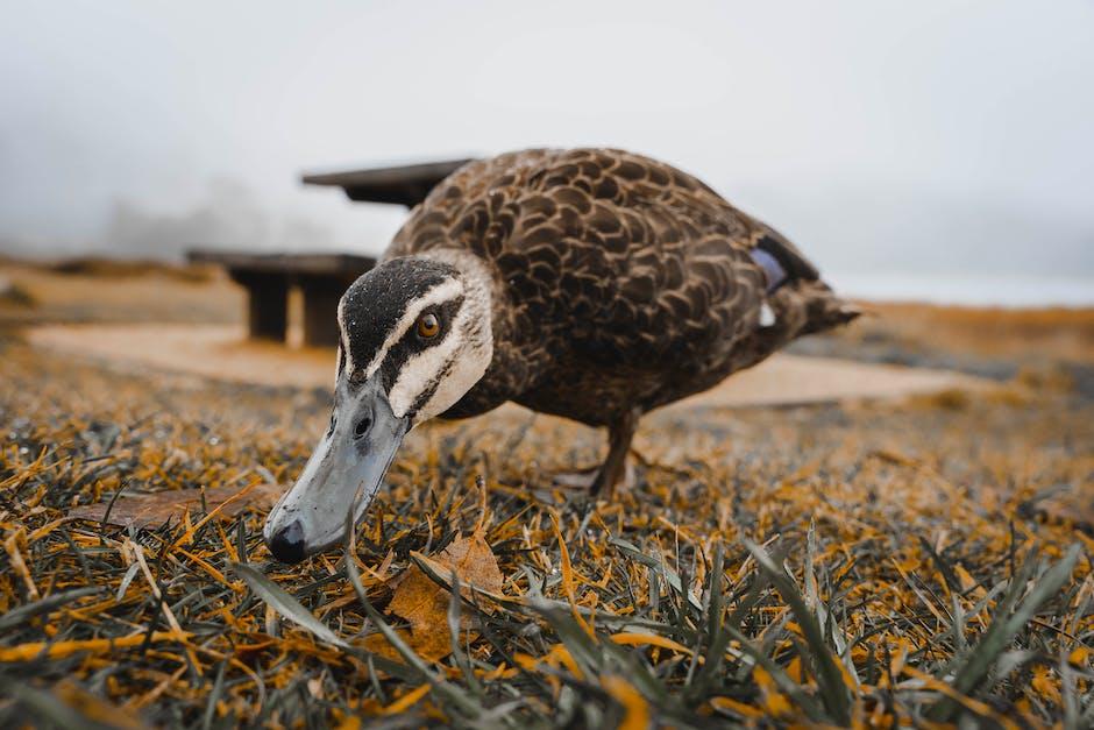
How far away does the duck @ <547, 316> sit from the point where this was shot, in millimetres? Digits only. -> 517
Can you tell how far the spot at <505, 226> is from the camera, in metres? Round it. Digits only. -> 0.53
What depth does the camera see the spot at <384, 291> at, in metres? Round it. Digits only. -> 0.43
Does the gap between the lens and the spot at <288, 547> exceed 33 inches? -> no
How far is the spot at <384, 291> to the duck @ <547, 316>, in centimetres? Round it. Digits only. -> 11
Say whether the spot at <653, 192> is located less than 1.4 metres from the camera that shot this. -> yes
